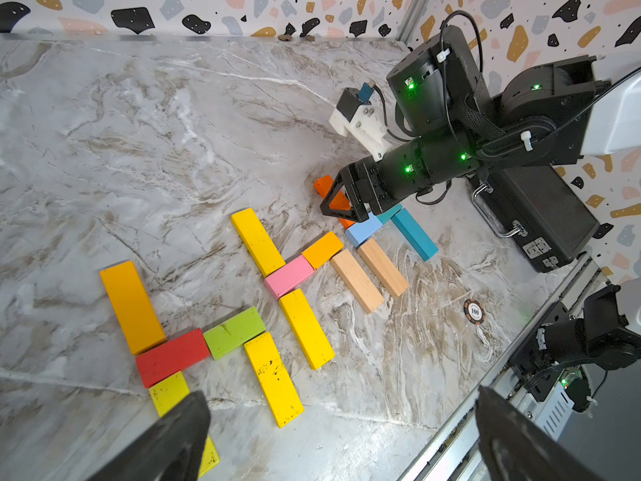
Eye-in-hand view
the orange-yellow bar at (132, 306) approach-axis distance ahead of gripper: 6 in
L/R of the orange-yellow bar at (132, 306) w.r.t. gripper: left
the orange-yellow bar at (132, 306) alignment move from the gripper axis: left by 8 in, down by 3 in
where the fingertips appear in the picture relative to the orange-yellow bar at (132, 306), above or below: below
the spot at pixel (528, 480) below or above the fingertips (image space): below
